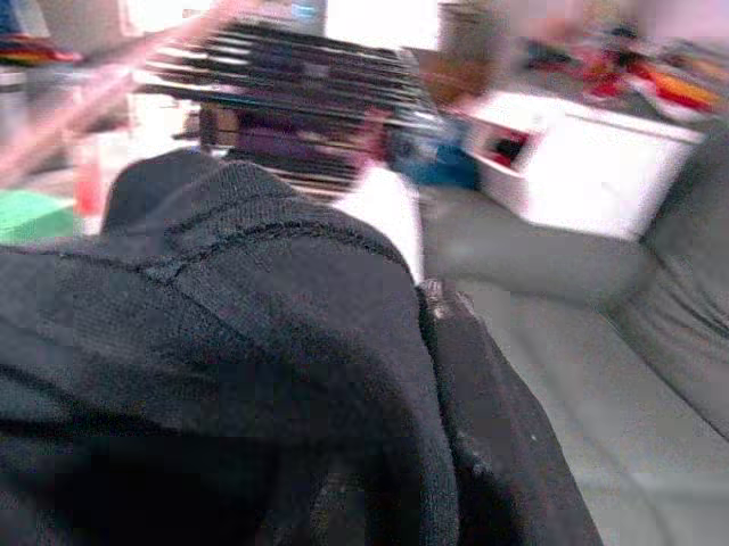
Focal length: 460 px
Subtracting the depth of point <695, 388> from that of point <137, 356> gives -0.83m.
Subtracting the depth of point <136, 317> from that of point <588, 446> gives 0.67m.
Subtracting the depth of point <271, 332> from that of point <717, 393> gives 0.80m.
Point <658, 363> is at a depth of 0.95m.
